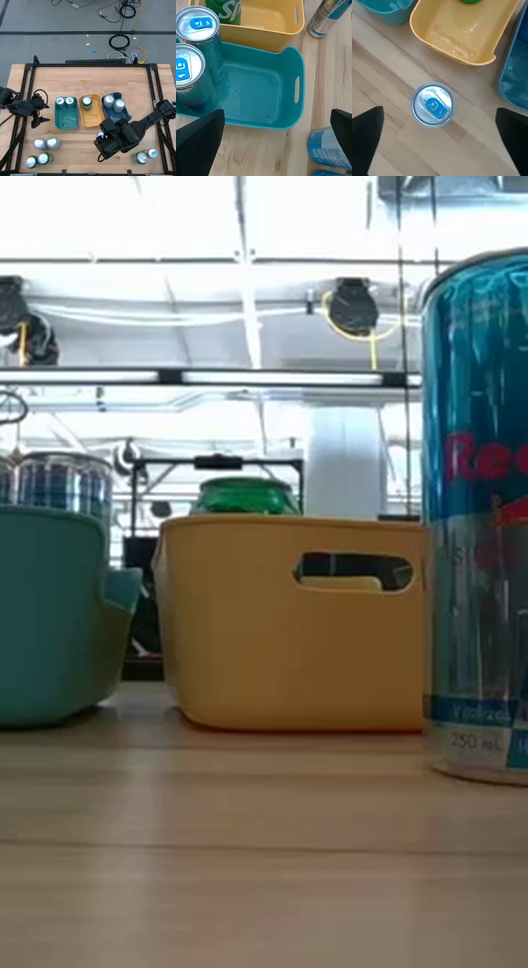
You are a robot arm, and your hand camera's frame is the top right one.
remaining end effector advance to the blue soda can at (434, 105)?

Approximately 2.9 inches

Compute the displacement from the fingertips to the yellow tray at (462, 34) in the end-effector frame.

Right by 2.5 inches, then up by 1.1 inches, then forward by 9.6 inches

